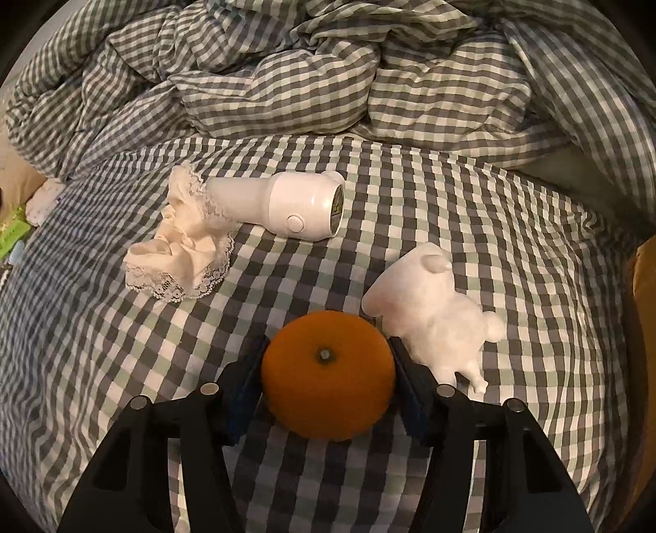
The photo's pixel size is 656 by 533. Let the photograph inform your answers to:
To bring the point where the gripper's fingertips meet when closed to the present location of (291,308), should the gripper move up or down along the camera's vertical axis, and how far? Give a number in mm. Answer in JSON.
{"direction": "up", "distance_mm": 18}

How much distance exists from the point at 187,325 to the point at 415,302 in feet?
0.39

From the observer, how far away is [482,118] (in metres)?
0.18

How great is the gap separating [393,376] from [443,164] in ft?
0.65

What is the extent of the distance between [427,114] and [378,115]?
2.03 inches

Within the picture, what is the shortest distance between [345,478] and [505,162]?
0.29 meters

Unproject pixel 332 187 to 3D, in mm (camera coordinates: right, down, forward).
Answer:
(2, -50, 140)

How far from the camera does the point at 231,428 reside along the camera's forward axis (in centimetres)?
6.2

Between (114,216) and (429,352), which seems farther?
(114,216)

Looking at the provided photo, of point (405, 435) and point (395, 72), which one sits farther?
point (395, 72)

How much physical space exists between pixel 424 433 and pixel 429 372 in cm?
2.8

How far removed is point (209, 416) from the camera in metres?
0.06

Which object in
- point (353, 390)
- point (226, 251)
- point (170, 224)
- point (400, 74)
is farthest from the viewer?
point (400, 74)

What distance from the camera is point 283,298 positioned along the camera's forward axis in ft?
0.46

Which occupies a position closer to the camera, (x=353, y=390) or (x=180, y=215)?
(x=353, y=390)

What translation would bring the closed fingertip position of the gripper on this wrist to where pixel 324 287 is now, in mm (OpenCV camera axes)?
(-3, -29, 15)

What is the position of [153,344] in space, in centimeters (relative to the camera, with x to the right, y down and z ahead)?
(-10.0, 4.0, 11.5)

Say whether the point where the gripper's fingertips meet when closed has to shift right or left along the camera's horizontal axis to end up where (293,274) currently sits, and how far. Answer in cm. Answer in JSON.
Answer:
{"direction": "left", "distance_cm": 2.1}

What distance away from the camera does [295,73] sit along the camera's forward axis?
0.659 feet

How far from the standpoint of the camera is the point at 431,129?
0.20 m

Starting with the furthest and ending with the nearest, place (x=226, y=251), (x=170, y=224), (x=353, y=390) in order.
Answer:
1. (x=226, y=251)
2. (x=170, y=224)
3. (x=353, y=390)

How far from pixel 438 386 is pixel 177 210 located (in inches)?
5.95

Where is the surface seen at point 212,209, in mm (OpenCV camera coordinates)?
(-67, -38, 132)

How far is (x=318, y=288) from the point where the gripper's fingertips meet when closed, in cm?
3.3

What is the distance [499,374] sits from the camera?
4.20 inches

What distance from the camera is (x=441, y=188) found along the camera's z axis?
18.9cm

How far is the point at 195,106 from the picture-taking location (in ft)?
0.72
